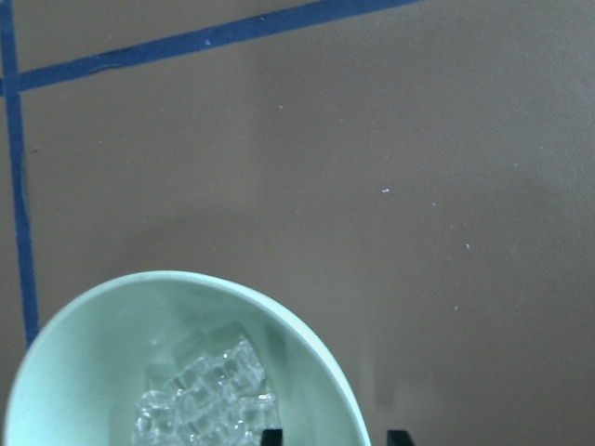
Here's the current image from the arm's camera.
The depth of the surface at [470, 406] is 0.18 m.
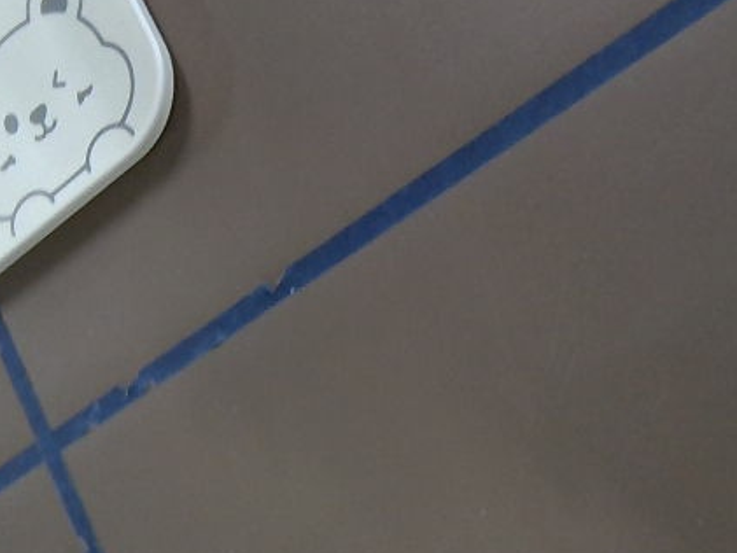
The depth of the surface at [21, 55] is 0.36 m.
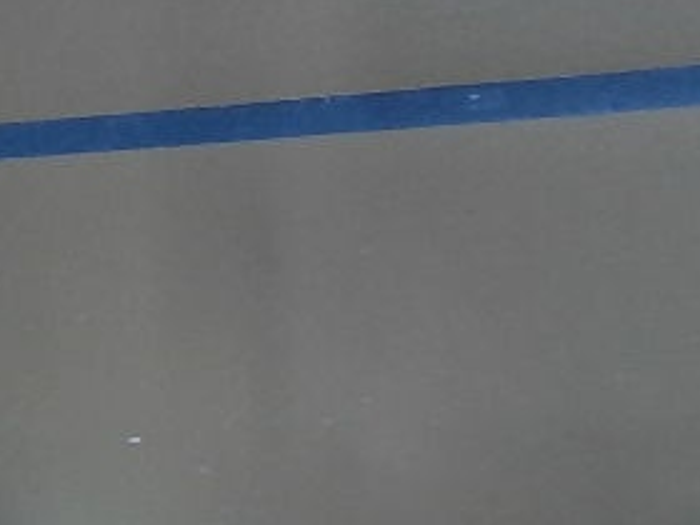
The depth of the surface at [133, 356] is 0.31 m.
